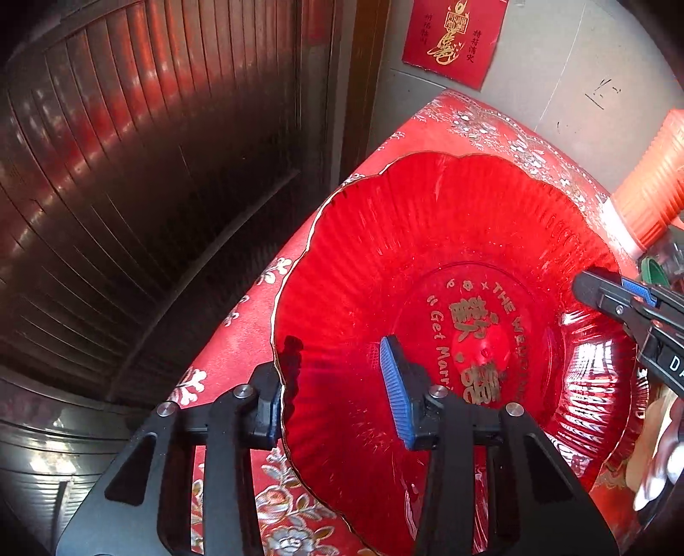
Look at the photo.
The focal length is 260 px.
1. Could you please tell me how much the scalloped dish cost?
I can't tell its price from the photo.
2. If I'm looking through this camera, how far away is the spot at pixel [267, 68]? No need to be exact. Answer in a sentence.
It's roughly 29 centimeters from the lens.
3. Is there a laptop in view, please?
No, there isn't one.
4. How much further from the camera does the spot at pixel [162, 288] appear to be than the spot at pixel [454, 312]? No need to be exact. Tell me briefly.
19 centimeters, approximately.
5. Given the spot at pixel [138, 197] and the spot at pixel [360, 402], return the one farther from the camera. Answer in a sentence.
The spot at pixel [138, 197] is further away.
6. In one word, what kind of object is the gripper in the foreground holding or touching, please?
Bowl
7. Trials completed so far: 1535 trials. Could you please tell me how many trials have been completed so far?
1535 trials
8. Which is farther out, the spot at [149, 170] or the spot at pixel [174, 203]? Answer in a sentence.
The farther one is the spot at pixel [174, 203].
